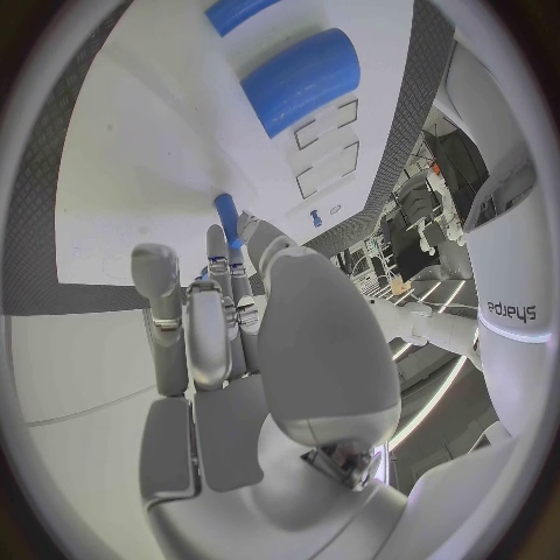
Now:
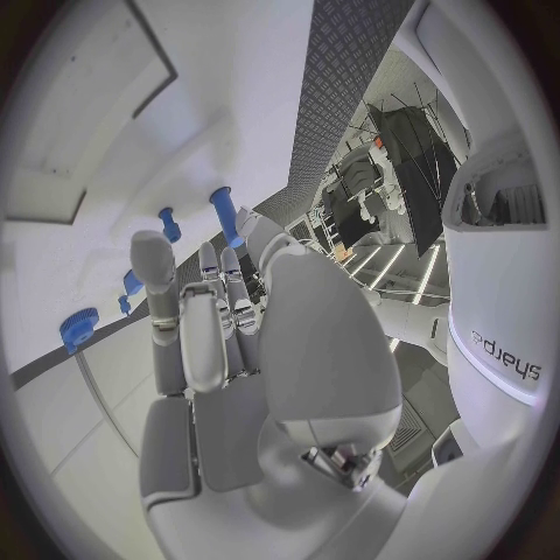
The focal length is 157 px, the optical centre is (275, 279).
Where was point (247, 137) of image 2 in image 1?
[354, 177]
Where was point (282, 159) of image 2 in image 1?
[365, 189]
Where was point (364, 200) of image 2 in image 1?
[423, 229]
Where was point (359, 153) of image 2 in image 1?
[418, 180]
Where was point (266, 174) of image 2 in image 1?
[355, 198]
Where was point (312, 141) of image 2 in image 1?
[381, 179]
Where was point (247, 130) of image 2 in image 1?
[355, 174]
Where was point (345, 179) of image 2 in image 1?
[404, 207]
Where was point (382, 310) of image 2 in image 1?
[431, 322]
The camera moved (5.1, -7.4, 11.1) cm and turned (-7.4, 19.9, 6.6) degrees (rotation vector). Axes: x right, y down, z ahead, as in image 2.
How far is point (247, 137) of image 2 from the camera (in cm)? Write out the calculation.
Same point in image 1: (354, 177)
Lens distortion: too large to triangulate
Depth ≈ 9.8 cm
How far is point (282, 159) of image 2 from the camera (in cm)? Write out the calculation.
Same point in image 1: (365, 189)
Lens distortion: too large to triangulate
Depth ≈ 15.8 cm
